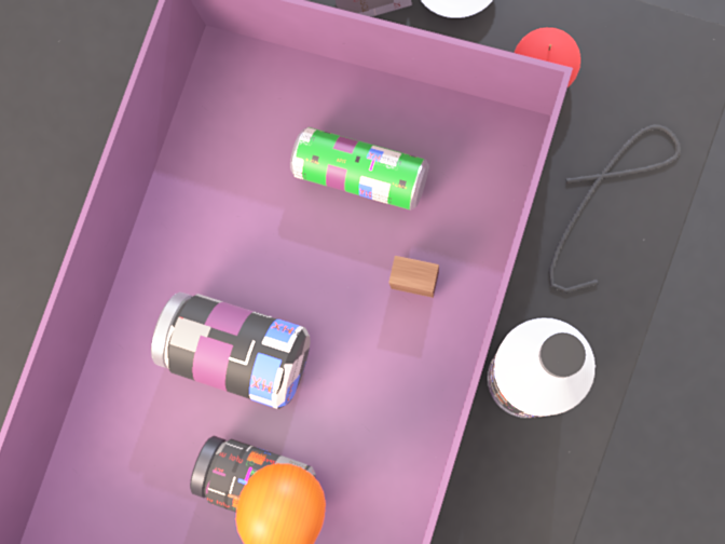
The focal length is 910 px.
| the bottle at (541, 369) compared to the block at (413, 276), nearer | the bottle |
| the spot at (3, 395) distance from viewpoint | 95.6 cm |
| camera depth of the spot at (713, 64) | 94.4 cm |
